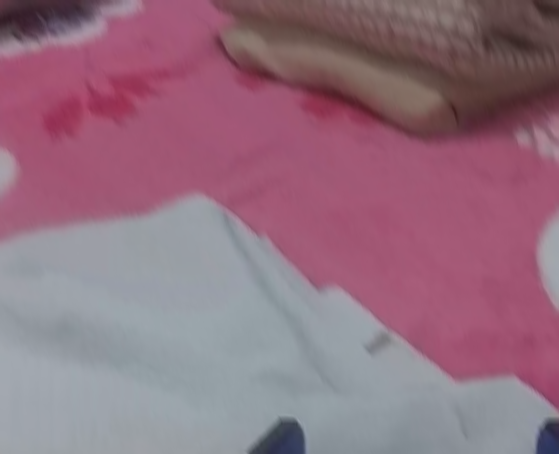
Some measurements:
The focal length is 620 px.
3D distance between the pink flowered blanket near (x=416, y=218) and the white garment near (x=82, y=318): 0.174 m
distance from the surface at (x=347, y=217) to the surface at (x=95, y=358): 0.156 m
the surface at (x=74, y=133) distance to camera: 0.467 m
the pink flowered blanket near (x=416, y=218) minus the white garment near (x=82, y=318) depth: 0.076 m
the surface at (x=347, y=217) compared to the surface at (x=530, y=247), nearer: the surface at (x=530, y=247)
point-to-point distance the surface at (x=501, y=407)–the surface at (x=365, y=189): 0.195 m
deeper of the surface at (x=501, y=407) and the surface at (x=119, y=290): the surface at (x=119, y=290)
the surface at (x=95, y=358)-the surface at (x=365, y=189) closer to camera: the surface at (x=95, y=358)
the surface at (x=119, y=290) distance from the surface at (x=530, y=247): 0.191 m
